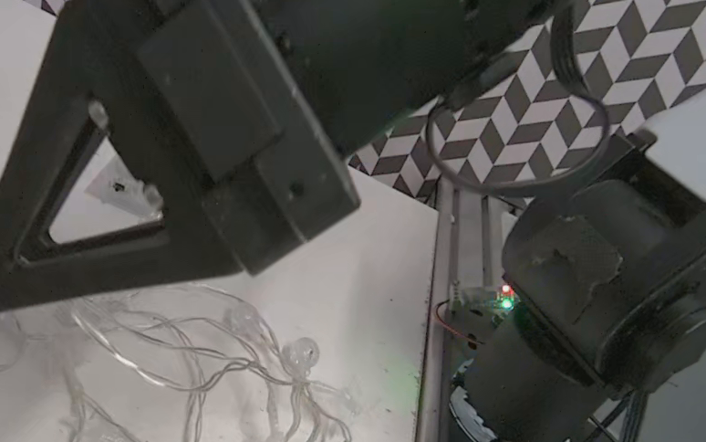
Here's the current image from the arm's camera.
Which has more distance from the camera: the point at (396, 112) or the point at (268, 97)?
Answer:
The point at (396, 112).
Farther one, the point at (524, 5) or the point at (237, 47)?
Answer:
The point at (524, 5).
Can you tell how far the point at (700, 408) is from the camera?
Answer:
50 cm.
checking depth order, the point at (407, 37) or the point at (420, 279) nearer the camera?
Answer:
The point at (407, 37).
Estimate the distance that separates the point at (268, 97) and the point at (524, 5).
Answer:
6 cm.
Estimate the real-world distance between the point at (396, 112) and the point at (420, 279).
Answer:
34 cm.
